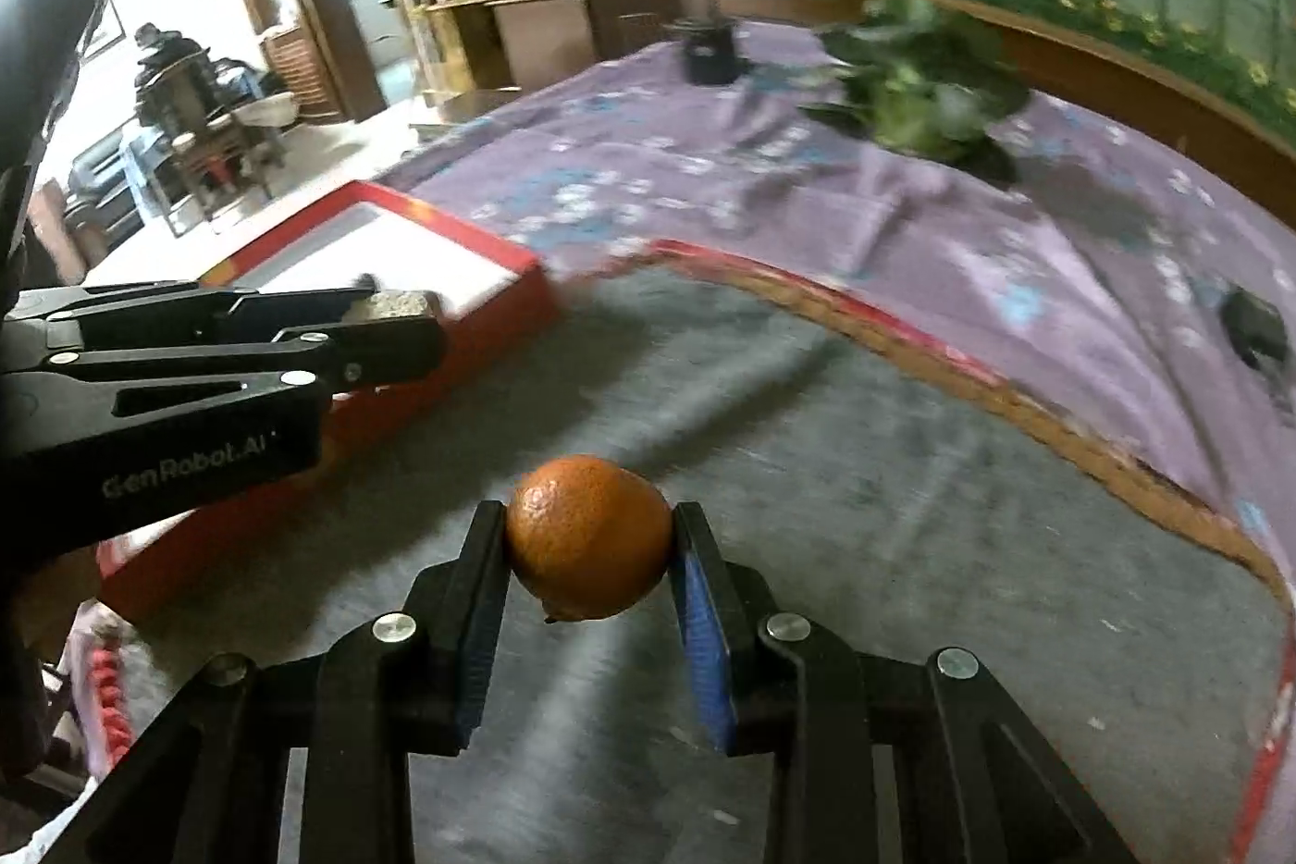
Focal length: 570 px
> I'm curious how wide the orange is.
0.032 m
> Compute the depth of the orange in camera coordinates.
0.102 m
